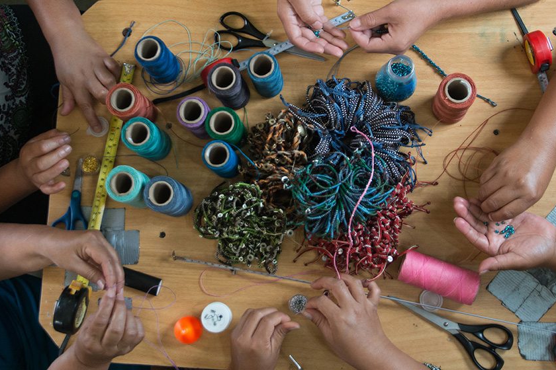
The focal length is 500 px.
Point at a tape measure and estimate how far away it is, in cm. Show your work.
Position in the image: (79, 287)
Endpoints: (65, 332), (130, 66)
Span in pixels = √((130 − 65)² + (332 − 66)²) = 274 px
True span ≈ 38.9 cm
Depth = focal length × true span ÷ span in pixels = 500 × 38.9 ÷ 274 = 71.0 cm
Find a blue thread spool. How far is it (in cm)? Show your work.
Position in the image: (145, 139)
Endpoints: (123, 125), (169, 153)
Span in pixels = √((169 − 123)² + (153 − 125)²) = 54 px
True span ≈ 7.5 cm
Depth = focal length × true span ÷ span in pixels = 500 × 7.5 ÷ 54 = 69.4 cm
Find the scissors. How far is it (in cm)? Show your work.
Position in the image: (256, 40)
Endpoints: (218, 22), (325, 59)
Span in pixels = √((325 − 218)² + (59 − 22)²) = 113 px
True span ≈ 17.9 cm
Depth = focal length × true span ÷ span in pixels = 500 × 17.9 ÷ 113 = 79.2 cm
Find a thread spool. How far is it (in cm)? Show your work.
Position in the image: (439, 277)
Endpoints: (401, 263), (478, 291)
Span in pixels = √((478 − 401)² + (291 − 263)²) = 82 px
True span ≈ 11.3 cm
Depth = focal length × true span ÷ span in pixels = 500 × 11.3 ÷ 82 = 68.9 cm
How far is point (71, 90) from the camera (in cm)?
77.7
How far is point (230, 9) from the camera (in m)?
0.79
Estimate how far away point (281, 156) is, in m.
0.68
